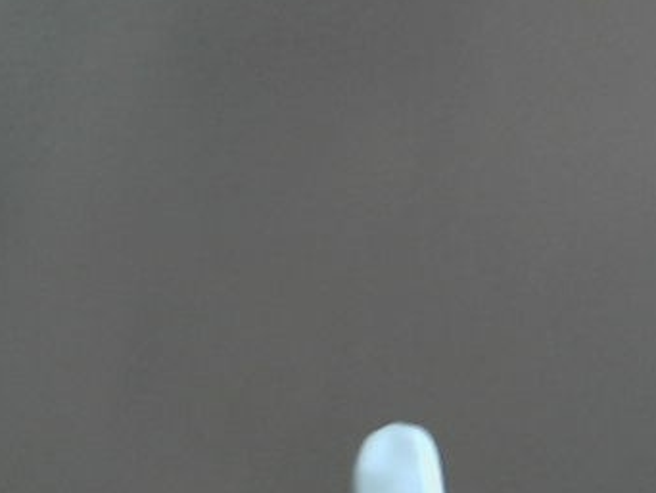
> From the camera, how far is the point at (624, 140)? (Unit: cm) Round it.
Around 25 centimeters.
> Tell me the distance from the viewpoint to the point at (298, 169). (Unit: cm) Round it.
28 centimeters or so.
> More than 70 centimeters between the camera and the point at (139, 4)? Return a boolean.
false
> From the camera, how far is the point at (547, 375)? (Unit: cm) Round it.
That's 24 centimeters.
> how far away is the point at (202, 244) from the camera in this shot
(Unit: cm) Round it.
Close to 28 centimeters.
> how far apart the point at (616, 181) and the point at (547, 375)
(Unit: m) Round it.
Around 0.06 meters.
